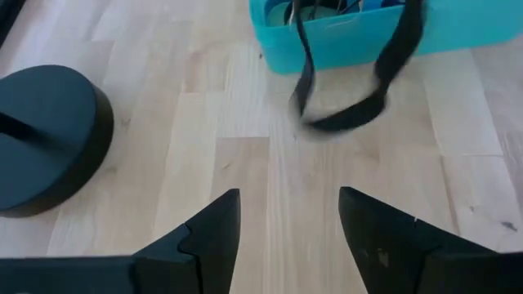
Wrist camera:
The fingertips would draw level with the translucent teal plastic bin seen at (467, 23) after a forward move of 15 cm.
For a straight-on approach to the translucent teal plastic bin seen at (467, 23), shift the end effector 16 cm to the right and 8 cm up.
